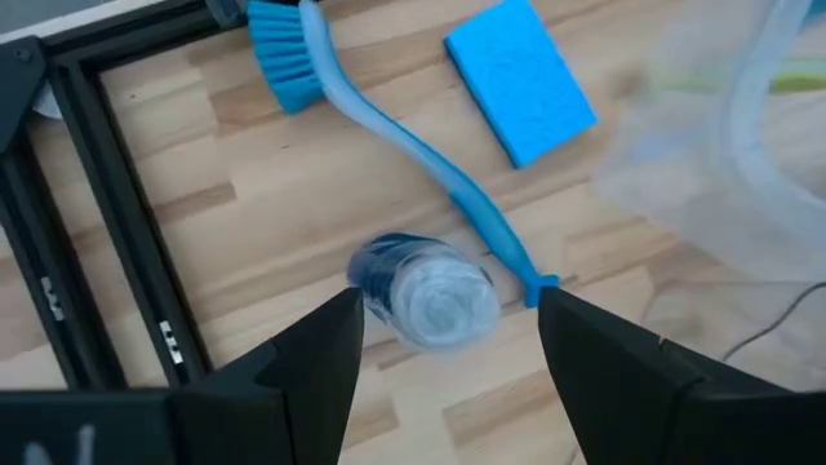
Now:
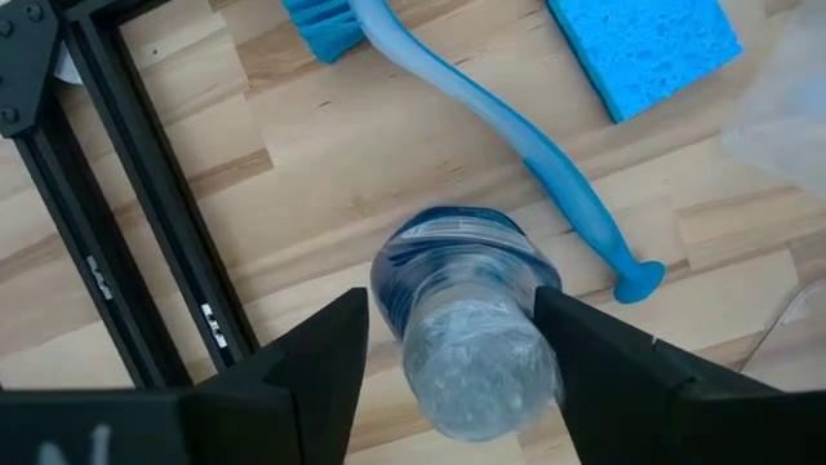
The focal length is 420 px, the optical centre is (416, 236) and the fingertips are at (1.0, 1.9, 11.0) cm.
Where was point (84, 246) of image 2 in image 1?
[41, 267]
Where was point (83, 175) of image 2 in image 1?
[43, 201]
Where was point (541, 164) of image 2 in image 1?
[463, 197]
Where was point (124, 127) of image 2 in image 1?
[98, 158]
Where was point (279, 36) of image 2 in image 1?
[248, 91]
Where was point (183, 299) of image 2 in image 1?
[142, 317]
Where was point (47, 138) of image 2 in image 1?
[16, 166]
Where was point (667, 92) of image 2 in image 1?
[552, 146]
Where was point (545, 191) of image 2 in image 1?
[466, 220]
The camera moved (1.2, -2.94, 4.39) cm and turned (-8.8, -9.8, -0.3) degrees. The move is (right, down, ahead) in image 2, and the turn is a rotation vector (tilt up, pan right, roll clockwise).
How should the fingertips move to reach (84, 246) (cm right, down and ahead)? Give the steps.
Match in image 1: (41, 267)
Lens distortion: small
Without the rotation = (41, 267) rotated by (8.8, 9.8, 0.3) degrees = (154, 201)
Parallax in x = 154 - 84 = 70 px
Pixels from centre = 154 - 416 = -262 px
Depth = (focal length * move right - pixels from centre * move ahead) / parallax = (420 * 1.2 - (-262) * 4.39) / 70 = (504 - (-1150.18)) / 70 = 1654.18 / 70 = 23.6 cm
Right of the camera ≈ -18.9 cm
Down from the camera ≈ 0.5 cm
From the fingertips = (right, down, depth) - fingertips = (-18.9, 0.5, 23.6) - (1.0, 1.9, 11.0) = (-19.9, -1.4, 12.6) cm
Would closing now pinch that exact spot? no
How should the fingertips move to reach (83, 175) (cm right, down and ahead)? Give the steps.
Match in image 1: (43, 201)
Lens distortion: small
Without the rotation = (43, 201) rotated by (8.8, 9.8, 0.3) degrees = (149, 141)
Parallax in x = 149 - 83 = 66 px
Pixels from centre = 149 - 416 = -267 px
Depth = (focal length * move right - pixels from centre * move ahead) / parallax = (420 * 1.2 - (-267) * 4.39) / 66 = (504 - (-1172.13)) / 66 = 1676.13 / 66 = 25.4 cm
Right of the camera ≈ -20.5 cm
Down from the camera ≈ -3.8 cm
From the fingertips = (right, down, depth) - fingertips = (-20.5, -3.8, 25.4) - (1.0, 1.9, 11.0) = (-21.5, -5.7, 14.4) cm
Would closing now pinch that exact spot? no
